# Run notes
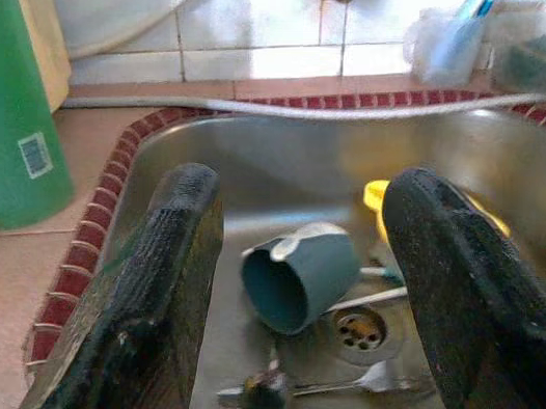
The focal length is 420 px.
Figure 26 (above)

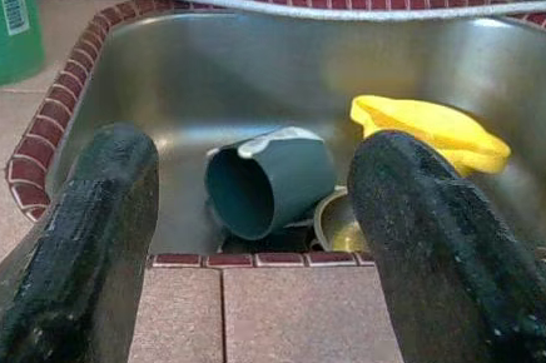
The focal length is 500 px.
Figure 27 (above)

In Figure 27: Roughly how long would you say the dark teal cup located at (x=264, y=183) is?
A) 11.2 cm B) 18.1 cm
A) 11.2 cm
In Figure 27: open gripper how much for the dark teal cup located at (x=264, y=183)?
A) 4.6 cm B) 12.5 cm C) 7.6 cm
C) 7.6 cm
